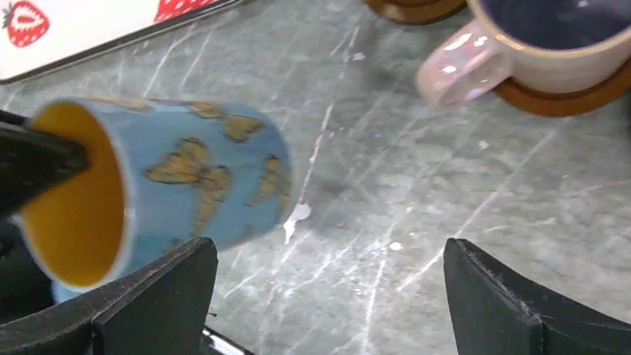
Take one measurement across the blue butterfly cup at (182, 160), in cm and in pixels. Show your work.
Physical span ≈ 13.1 cm
Endpoints: (19, 213), (278, 130)
Apparent span = √((278 - 19)² + (213 - 130)²) = 272 px
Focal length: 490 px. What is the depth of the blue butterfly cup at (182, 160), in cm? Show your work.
Depth = focal length · physical span / apparent span = 490 · 13.1 / 272 = 23.6 cm
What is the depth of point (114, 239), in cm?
24.9
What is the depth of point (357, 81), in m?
0.367
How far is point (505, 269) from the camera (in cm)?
11.1
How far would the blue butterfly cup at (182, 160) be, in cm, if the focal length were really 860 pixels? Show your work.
Depth = focal length · physical span / apparent span = 860 · 13.1 / 272 = 41.4 cm
